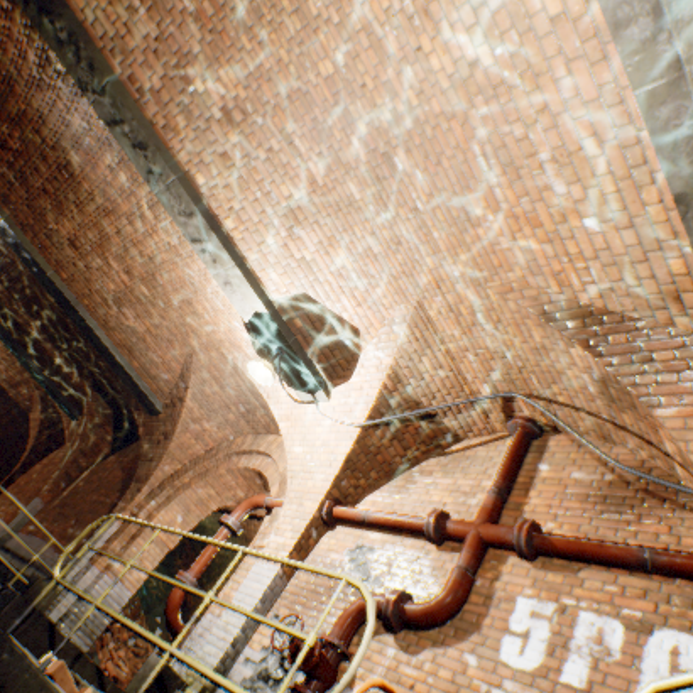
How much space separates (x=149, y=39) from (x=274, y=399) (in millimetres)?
5109

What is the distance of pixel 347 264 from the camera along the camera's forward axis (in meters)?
6.31

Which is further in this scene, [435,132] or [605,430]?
[605,430]

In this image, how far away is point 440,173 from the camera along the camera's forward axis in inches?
201

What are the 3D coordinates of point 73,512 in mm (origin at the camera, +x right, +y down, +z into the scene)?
(-6422, 3893, 12050)

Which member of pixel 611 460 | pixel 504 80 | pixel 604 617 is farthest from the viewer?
pixel 611 460

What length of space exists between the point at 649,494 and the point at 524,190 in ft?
9.76

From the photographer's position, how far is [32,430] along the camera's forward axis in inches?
687

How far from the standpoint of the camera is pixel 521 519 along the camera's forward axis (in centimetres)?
542

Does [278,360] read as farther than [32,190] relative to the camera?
No

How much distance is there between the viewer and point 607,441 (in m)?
6.00

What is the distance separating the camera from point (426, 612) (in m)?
5.16

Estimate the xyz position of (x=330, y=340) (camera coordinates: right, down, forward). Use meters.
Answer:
(-0.25, -0.08, 7.08)

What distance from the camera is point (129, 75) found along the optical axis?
18.9 ft

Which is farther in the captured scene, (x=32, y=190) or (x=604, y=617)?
(x=32, y=190)

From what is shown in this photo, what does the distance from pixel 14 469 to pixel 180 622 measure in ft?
43.6

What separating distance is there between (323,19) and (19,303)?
11.1m

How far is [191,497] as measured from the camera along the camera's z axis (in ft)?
33.5

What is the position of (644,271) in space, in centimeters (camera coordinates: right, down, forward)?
(232, -60, 458)

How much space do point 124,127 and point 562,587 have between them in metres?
6.53

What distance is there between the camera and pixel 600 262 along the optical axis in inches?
188

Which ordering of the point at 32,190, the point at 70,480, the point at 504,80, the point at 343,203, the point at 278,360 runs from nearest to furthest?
1. the point at 504,80
2. the point at 343,203
3. the point at 278,360
4. the point at 32,190
5. the point at 70,480

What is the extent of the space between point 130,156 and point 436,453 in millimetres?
5395
